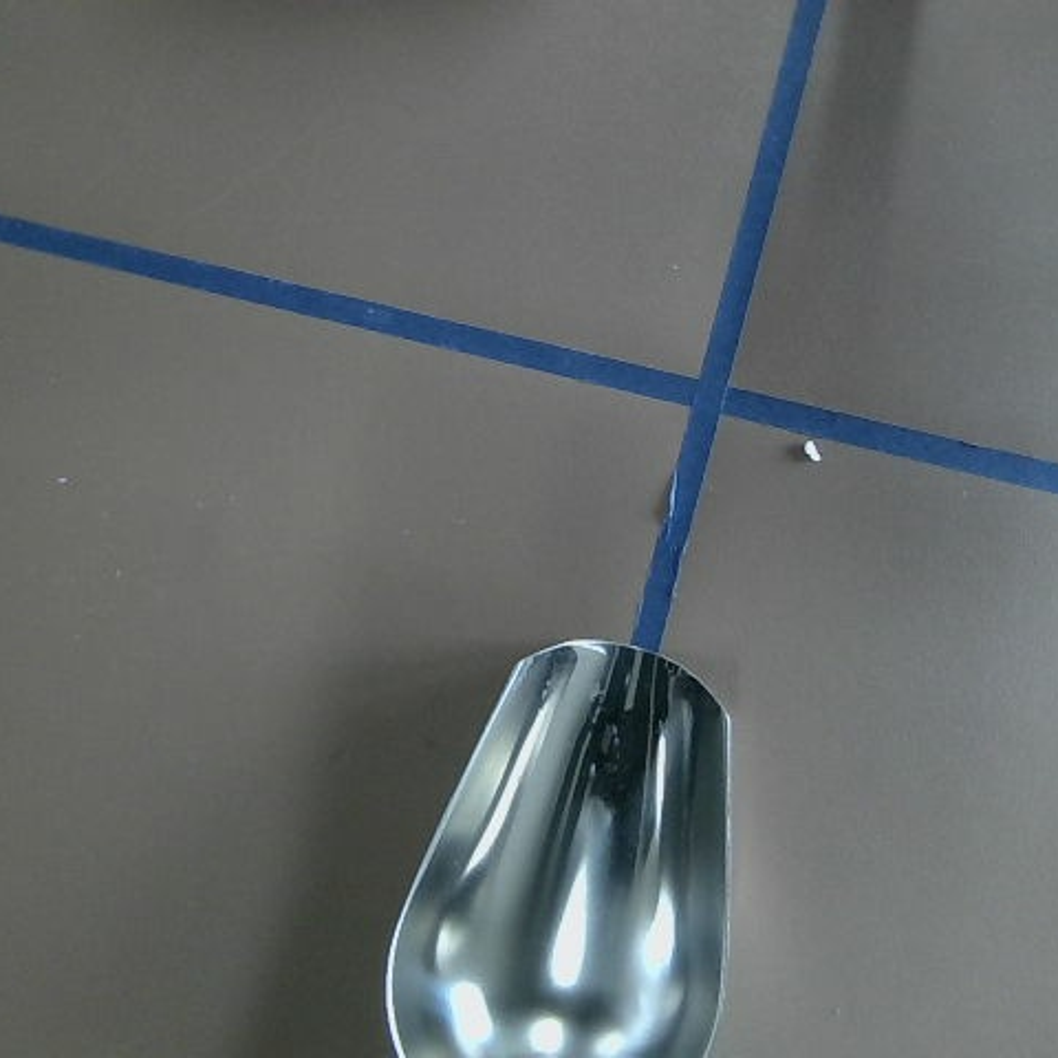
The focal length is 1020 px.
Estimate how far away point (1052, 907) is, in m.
0.326
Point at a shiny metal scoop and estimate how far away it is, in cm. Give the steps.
Position in the image: (563, 920)
Opposite edges: (427, 848), (725, 852)
Size in the image = √((725 - 427)² + (852 - 848)²) = 298 px
Physical size ≈ 9.2 cm
Distance from the camera = focal length × physical size / size in the image = 1020 × 9.2 / 298 = 31.5 cm
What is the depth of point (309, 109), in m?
0.370
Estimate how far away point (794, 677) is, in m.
0.338
